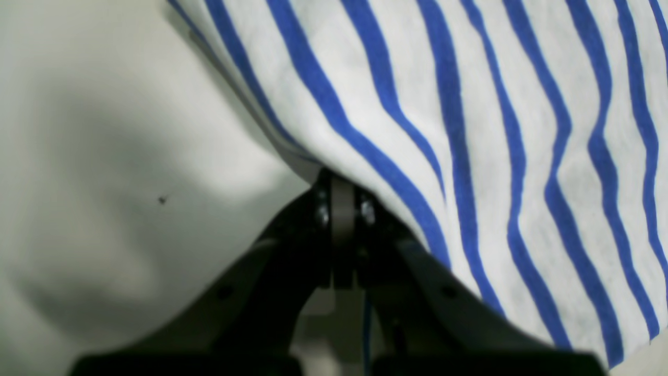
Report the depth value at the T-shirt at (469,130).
140mm
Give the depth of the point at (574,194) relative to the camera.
160mm
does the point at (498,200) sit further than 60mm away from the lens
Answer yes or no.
yes
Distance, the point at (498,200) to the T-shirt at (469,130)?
39mm
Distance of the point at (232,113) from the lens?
130mm
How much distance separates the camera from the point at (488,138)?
142mm
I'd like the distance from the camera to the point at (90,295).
136mm
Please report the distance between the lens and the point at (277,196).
137mm
